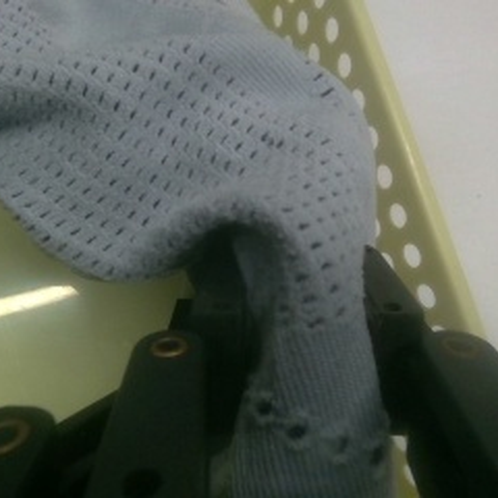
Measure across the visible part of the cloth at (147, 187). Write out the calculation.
Physical span ≈ 6.6 cm
Edges: (76, 268), (281, 39)
Span in the image = sqrt((281 - 76)^2 + (268 - 39)^2) = 307 px
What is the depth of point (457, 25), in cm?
28.2
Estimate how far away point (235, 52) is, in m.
0.093
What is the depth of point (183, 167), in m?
0.091
